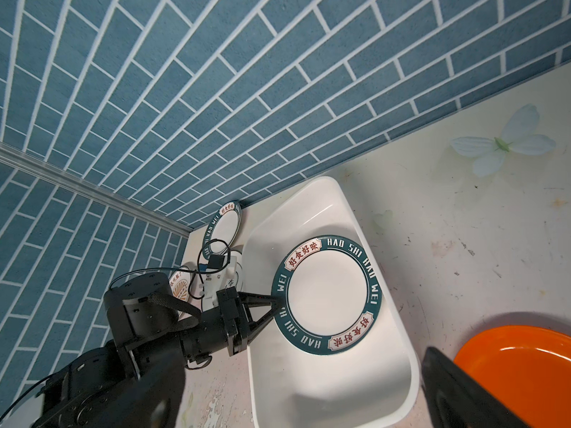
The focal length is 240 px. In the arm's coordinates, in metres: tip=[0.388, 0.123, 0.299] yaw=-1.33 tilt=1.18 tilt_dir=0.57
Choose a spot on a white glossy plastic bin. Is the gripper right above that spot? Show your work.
White glossy plastic bin: pixel (353, 388)
Where the gripper would land: (449, 384)
Error right in the picture ≈ -0.122 m
Error up in the picture ≈ 0.000 m
Picture right, in the arm's axes = (cos(yaw), sin(yaw)) = (cos(-1.33), sin(-1.33)) = (0.238, -0.971)
Picture up, in the arm's axes = (-sin(yaw), cos(yaw)) = (0.971, 0.238)
Move = error right * picture right + error up * picture up = -0.122 * (0.238, -0.971) + 0.000 * (0.971, 0.238) = (-0.029, 0.118) m
Target = tip + move = (0.388, 0.123) + (-0.029, 0.118) = (0.359, 0.241) m
Distance to move = sqrt((-0.029)^2 + 0.118^2) = 0.122 m
Lined up (within 0.02 m)? 0.122 >= 0.02, so no
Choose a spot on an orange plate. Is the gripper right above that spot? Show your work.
Orange plate: pixel (555, 381)
Where the gripper would land: (449, 384)
Error right in the picture ≈ 0.095 m
Error up in the picture ≈ -0.001 m
Picture right, in the arm's axes = (cos(yaw), sin(yaw)) = (cos(-1.33), sin(-1.33)) = (0.238, -0.971)
Picture up, in the arm's axes = (-sin(yaw), cos(yaw)) = (0.971, 0.238)
Move = error right * picture right + error up * picture up = 0.095 * (0.238, -0.971) + (-0.001) * (0.971, 0.238) = (0.022, -0.092) m
Target = tip + move = (0.388, 0.123) + (0.022, -0.092) = (0.410, 0.031) m
Distance to move = sqrt(0.022^2 + (-0.092)^2) = 0.095 m
Lined up (within 0.02 m)? 0.095 >= 0.02, so no
